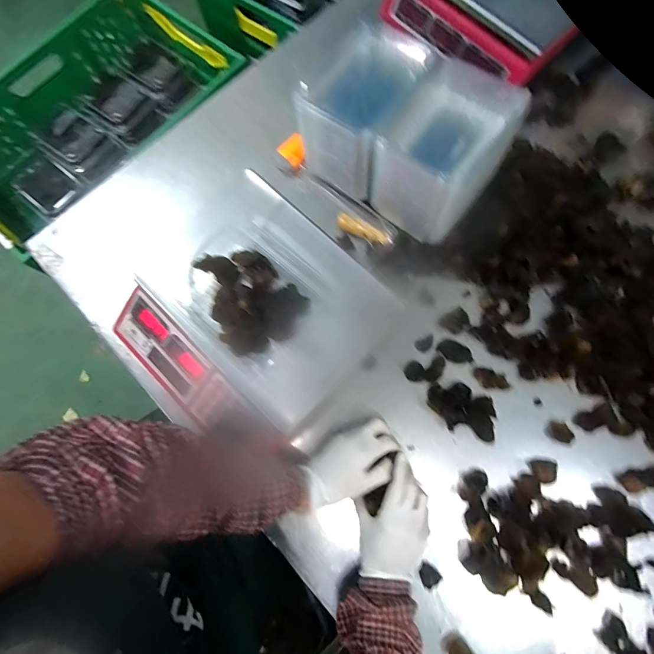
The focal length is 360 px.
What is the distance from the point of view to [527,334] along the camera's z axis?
53.0cm

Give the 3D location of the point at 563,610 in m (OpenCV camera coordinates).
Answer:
(0.297, 0.356, 0.449)

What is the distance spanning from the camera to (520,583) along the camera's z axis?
45.6cm

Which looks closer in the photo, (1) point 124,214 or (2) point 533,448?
(2) point 533,448

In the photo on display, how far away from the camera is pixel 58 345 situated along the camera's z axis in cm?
139.3

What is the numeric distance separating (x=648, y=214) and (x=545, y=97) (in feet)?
0.890

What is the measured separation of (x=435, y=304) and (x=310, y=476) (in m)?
0.310

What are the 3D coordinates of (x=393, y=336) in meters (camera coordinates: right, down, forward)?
(0.099, 0.014, 0.534)

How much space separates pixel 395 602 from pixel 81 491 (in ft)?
1.158

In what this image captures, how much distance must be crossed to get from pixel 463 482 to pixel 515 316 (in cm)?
25.5

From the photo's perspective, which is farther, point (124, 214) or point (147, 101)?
point (147, 101)

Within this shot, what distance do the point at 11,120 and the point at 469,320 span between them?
3.409 feet

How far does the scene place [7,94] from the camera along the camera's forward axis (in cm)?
75.9

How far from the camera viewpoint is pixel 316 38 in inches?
27.33

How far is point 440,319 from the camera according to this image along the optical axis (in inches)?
21.41

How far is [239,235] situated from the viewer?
0.480m

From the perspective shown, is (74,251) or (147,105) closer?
(74,251)

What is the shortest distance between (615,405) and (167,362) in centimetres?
63.9

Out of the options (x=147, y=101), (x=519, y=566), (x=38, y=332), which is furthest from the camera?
(x=38, y=332)

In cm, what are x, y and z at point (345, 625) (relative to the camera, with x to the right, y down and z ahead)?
(2.1, 34.6, 41.3)

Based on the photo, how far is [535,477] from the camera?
487mm

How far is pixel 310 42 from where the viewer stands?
0.694m

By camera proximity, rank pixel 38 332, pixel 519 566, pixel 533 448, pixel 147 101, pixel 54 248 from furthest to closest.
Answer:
pixel 38 332
pixel 147 101
pixel 54 248
pixel 533 448
pixel 519 566
